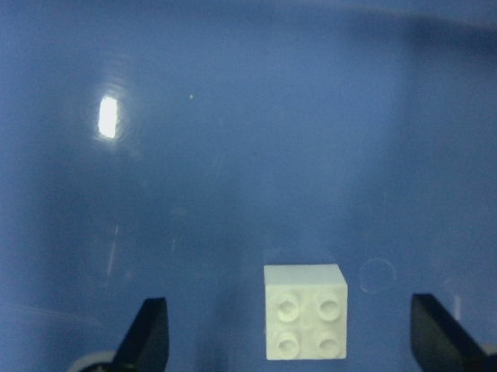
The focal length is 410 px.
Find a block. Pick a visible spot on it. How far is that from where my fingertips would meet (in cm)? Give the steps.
Where the fingertips would meet: pixel (285, 307), depth ≈ 16.0 cm
Block: pixel (306, 295), depth ≈ 16.2 cm
Forward = object depth - fingertip depth = 16.2 - 16.0 = 0.2 cm
Right of the fingertips ≈ 0.8 cm
Down from the fingertips ≈ -0.4 cm
Straight-line distance = √(forward² + right² + down²) = √(0.2² + 0.8² + (-0.4)²) = 0.9 cm
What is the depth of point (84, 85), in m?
0.165
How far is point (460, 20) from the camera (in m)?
0.161
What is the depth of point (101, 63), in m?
0.164
